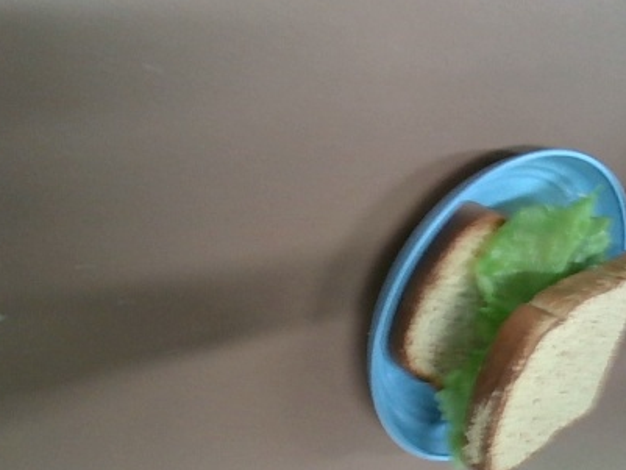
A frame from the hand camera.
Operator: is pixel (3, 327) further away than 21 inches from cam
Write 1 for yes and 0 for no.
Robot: 0
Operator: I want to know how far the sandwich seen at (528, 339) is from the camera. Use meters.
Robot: About 0.268 meters from the camera.
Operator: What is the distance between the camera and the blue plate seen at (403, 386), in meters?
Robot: About 0.341 meters.
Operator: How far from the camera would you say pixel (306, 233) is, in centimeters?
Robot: 28.6 centimeters from the camera.
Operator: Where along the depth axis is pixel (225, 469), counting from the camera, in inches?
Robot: Roughly 12.3 inches from the viewpoint.
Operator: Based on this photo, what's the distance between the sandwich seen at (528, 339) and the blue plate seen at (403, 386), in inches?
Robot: Roughly 3.8 inches.
